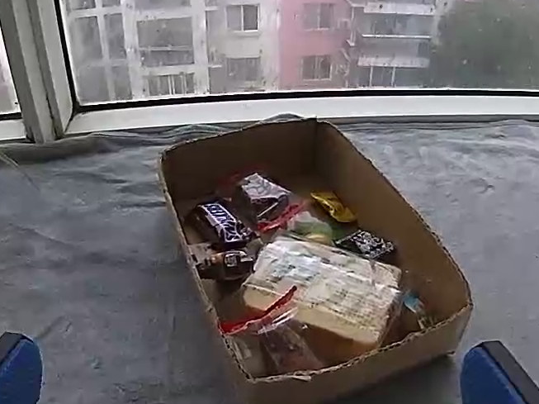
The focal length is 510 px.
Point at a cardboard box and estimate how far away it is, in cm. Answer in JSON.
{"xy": [306, 154], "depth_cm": 51.0}
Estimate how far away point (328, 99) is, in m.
0.614
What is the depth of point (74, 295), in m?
0.402
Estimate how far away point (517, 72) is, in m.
0.615
